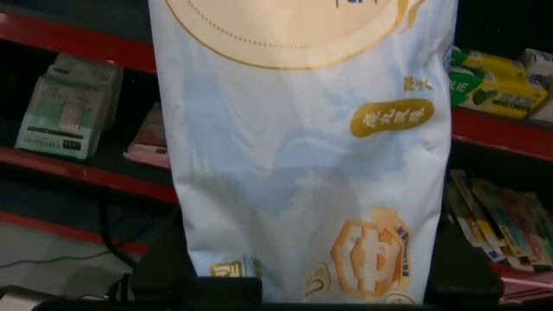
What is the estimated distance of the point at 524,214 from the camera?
0.73m

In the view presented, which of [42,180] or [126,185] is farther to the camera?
[42,180]

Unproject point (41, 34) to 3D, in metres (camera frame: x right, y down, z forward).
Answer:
(-0.329, -0.170, 0.394)

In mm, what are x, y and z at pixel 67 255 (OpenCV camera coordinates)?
(-777, 371, 1045)

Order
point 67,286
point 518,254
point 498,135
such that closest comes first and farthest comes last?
point 498,135
point 518,254
point 67,286

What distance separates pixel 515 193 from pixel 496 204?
8.9cm

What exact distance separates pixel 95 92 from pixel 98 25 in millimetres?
432

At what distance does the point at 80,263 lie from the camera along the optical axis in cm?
103.3

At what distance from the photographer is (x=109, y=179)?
716mm

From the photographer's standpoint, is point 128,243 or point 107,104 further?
point 128,243

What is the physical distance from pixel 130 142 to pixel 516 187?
1.09m

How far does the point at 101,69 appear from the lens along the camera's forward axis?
0.77 meters

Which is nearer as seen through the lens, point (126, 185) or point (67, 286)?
point (126, 185)

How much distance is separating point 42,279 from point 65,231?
0.572 feet

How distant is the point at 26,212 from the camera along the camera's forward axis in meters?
1.03

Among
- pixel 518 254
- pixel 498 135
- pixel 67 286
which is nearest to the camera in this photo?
pixel 498 135

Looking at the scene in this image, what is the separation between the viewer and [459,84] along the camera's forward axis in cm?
36.2

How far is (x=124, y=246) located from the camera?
3.272 feet

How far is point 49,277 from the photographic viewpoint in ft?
3.29

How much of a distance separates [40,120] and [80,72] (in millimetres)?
163

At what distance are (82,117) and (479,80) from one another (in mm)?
849

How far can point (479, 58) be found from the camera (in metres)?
0.40

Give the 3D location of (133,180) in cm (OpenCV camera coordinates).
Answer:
(-36.0, 6.2, 71.1)
